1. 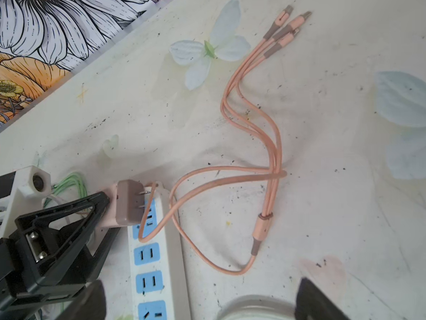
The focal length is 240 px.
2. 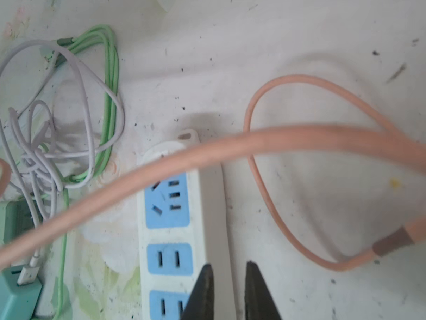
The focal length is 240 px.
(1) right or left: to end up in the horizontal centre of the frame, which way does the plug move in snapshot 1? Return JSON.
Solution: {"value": "right"}
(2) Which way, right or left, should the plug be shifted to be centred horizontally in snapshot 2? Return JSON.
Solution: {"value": "right"}
